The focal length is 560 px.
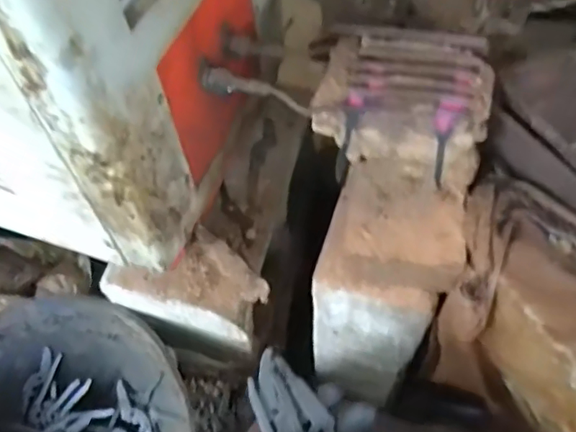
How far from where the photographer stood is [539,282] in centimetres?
49.3

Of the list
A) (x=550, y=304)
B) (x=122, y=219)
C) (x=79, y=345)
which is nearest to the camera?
(x=550, y=304)

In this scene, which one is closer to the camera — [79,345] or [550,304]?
[550,304]

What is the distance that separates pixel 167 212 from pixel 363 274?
0.211 metres

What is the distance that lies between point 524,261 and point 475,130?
13.1 cm

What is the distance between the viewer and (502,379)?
1.891ft

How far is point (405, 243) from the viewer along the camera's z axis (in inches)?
20.55

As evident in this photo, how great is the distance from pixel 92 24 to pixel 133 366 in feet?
1.857

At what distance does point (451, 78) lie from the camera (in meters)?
0.559

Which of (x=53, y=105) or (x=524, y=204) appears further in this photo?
(x=524, y=204)

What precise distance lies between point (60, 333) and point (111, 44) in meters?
0.485

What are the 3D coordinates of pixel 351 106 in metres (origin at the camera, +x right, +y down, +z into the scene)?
(0.063, -0.108, 0.555)

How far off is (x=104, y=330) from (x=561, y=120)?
0.603 meters

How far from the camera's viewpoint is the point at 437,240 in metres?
0.521

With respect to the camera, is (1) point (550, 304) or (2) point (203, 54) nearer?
(1) point (550, 304)

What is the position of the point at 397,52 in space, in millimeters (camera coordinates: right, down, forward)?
(115, -172, 587)

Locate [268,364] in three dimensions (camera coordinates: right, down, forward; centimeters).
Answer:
(-1.6, 12.2, 45.9)

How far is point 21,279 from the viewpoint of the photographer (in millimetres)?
1086

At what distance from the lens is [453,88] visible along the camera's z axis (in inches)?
21.53

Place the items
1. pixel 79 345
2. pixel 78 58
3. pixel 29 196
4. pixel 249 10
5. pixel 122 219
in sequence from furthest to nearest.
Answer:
pixel 29 196, pixel 79 345, pixel 249 10, pixel 122 219, pixel 78 58

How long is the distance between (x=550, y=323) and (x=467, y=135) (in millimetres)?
184

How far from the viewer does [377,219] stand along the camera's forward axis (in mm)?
538

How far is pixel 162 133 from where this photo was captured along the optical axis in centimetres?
52.3
